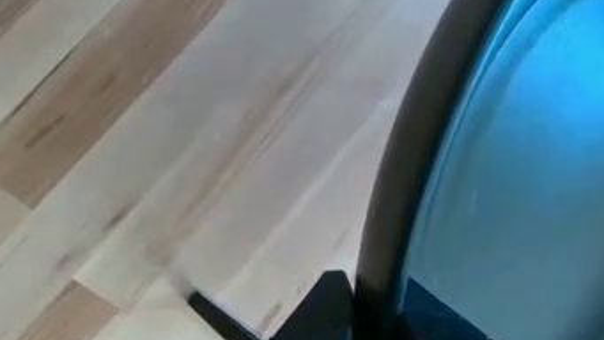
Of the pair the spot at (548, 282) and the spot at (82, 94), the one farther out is the spot at (82, 94).
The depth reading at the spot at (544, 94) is 13 centimeters.
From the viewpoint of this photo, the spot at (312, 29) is 39 centimeters away.
